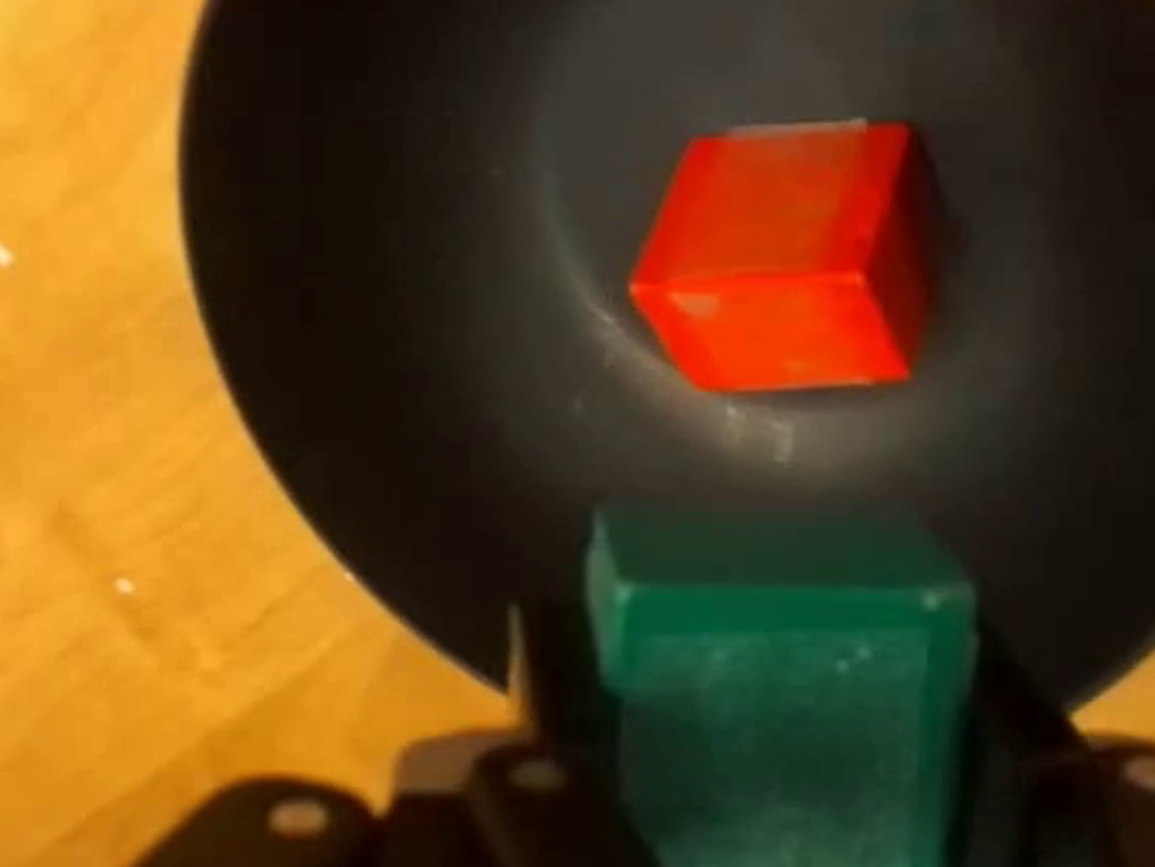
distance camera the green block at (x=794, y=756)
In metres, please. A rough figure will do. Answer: 0.15 metres
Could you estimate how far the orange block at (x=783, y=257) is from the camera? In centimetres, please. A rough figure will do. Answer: 25 centimetres
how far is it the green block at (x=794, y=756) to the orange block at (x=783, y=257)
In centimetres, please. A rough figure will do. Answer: 13 centimetres
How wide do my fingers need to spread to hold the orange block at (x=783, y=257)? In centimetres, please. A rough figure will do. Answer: 5 centimetres
